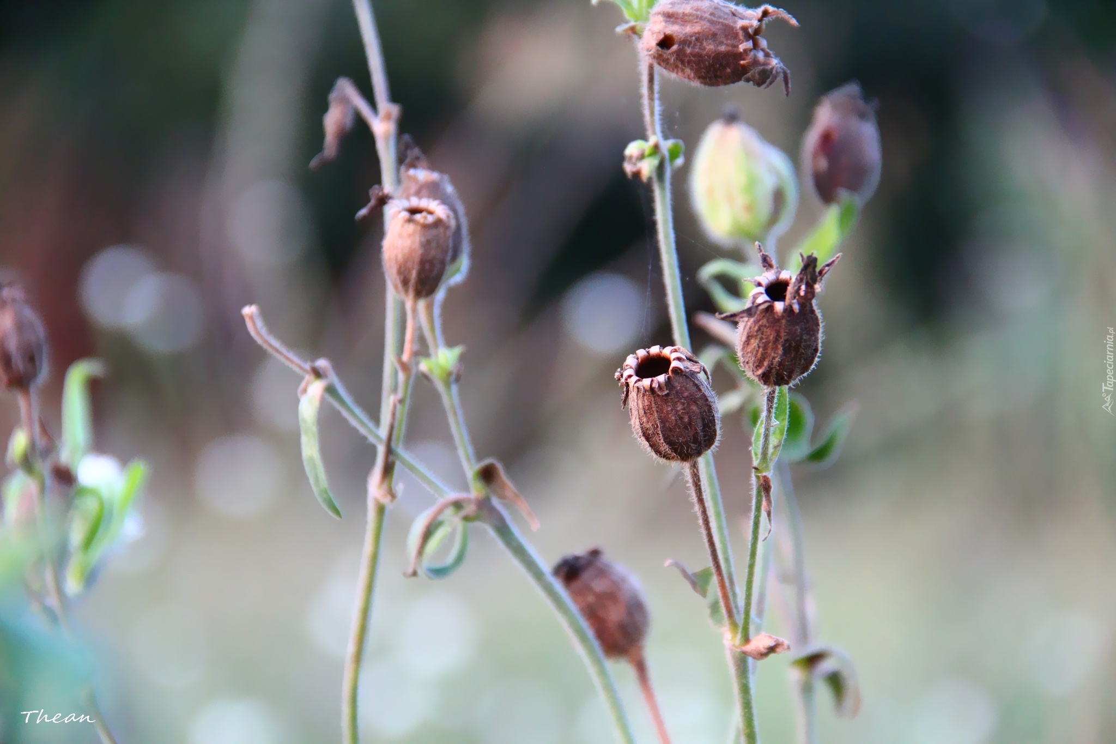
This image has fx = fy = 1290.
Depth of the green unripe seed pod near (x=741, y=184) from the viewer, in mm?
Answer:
183 mm
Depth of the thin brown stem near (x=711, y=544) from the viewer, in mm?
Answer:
132 mm
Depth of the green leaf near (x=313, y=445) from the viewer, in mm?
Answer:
146 mm
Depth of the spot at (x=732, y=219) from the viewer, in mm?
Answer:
184 mm
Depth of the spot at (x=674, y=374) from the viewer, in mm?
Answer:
131 mm
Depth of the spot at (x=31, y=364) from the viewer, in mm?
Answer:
161 mm
